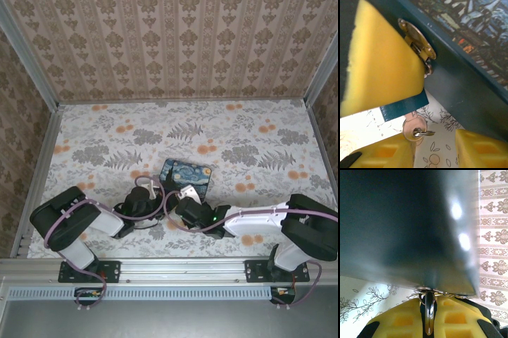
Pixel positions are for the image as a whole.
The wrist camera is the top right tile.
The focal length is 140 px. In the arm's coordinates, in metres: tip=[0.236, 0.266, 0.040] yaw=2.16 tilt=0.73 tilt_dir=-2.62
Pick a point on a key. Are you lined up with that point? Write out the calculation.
Key: at (413, 128)
Going straight down, the gripper lands at: (433, 133)
Offset right in the picture ≈ -0.015 m
Offset up in the picture ≈ 0.005 m
Picture right, in the arm's axes = (cos(yaw), sin(yaw)) = (cos(2.16), sin(2.16)) = (-0.556, 0.831)
Picture up, in the arm's axes = (-sin(yaw), cos(yaw)) = (-0.831, -0.556)
Move = offset right * picture right + offset up * picture up = -0.015 * (-0.556, 0.831) + 0.005 * (-0.831, -0.556) = (0.004, -0.015) m
New position = tip + move = (0.236, 0.266) + (0.004, -0.015) = (0.240, 0.251) m
Distance to move = sqrt(0.004^2 + (-0.015)^2) = 0.016 m
Lined up (within 0.02 m)? 0.016 < 0.02, so yes
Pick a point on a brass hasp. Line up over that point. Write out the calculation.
Brass hasp: at (417, 36)
Going straight down, the gripper lands at: (433, 133)
Offset right in the picture ≈ -0.010 m
Offset up in the picture ≈ 0.041 m
Picture right, in the arm's axes = (cos(yaw), sin(yaw)) = (cos(2.16), sin(2.16)) = (-0.556, 0.831)
Picture up, in the arm's axes = (-sin(yaw), cos(yaw)) = (-0.831, -0.556)
Move = offset right * picture right + offset up * picture up = -0.010 * (-0.556, 0.831) + 0.041 * (-0.831, -0.556) = (-0.029, -0.031) m
New position = tip + move = (0.236, 0.266) + (-0.029, -0.031) = (0.207, 0.235) m
Distance to move = sqrt((-0.029)^2 + (-0.031)^2) = 0.042 m
Lined up to begin with (within 0.02 m)? 0.042 >= 0.02, so no
